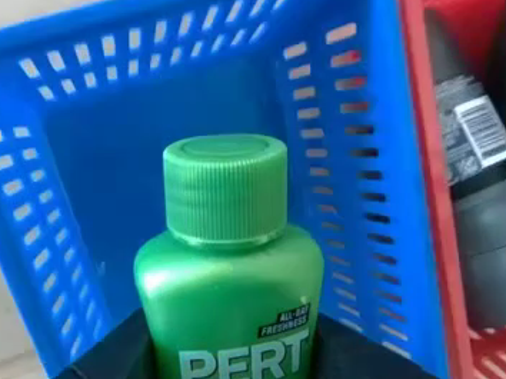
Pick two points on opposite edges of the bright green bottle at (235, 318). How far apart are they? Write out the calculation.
True span ≈ 3.2 cm
Edge pixels: (146, 318), (316, 318)
Span in the image = 316 - 146 = 170 px
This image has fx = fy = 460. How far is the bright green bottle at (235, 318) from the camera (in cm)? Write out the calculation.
Depth = focal length * true span / span in the image = 460 * 3.2 / 170 = 8.7 cm
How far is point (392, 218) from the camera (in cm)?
13.8
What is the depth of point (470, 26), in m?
0.167
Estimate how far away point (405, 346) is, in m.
0.155
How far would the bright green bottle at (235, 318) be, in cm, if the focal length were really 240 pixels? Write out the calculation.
Depth = focal length * true span / span in the image = 240 * 3.2 / 170 = 4.5 cm
